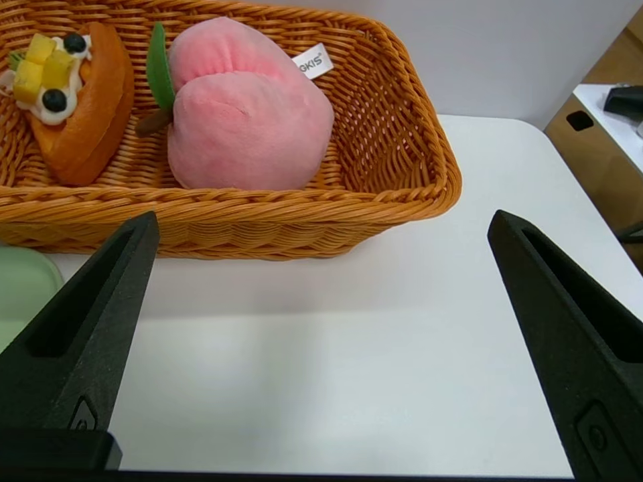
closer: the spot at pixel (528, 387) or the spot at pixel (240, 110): spot at pixel (240, 110)
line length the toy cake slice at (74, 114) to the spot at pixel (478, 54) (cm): 32.7
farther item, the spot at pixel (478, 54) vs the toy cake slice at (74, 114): spot at pixel (478, 54)
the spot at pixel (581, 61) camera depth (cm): 41.8
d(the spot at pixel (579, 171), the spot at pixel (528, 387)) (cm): 172.0
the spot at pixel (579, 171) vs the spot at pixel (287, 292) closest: spot at pixel (287, 292)
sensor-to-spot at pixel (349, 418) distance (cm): 23.7
